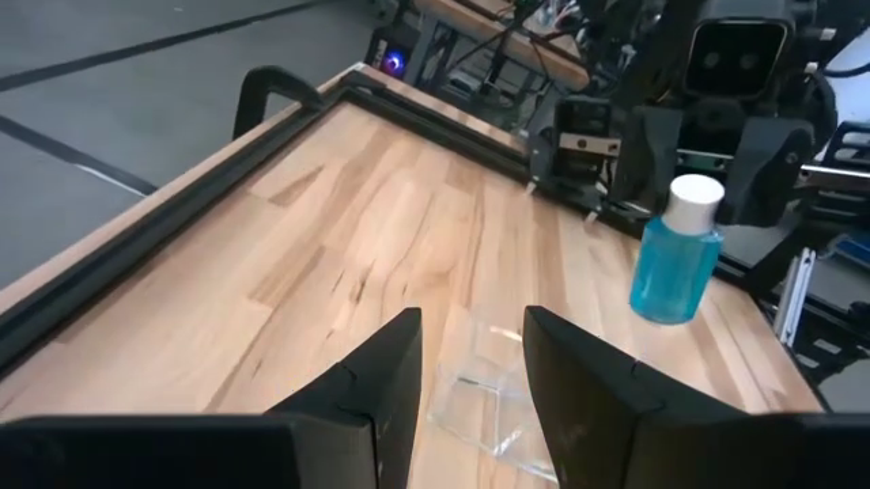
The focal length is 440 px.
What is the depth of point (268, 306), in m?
0.33
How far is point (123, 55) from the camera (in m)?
2.09
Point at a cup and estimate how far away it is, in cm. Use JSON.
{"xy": [479, 394], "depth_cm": 34.9}
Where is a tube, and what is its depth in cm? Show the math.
Location: (676, 254)
Opposite edges: (658, 323), (700, 176)
Span in pixels = sqrt((700 - 658)^2 + (323 - 176)^2) = 153 px
Real span: about 7.9 cm
Depth = focal length * real span / span in pixels = 440 * 7.9 / 153 = 22.7 cm
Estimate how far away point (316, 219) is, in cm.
42.9
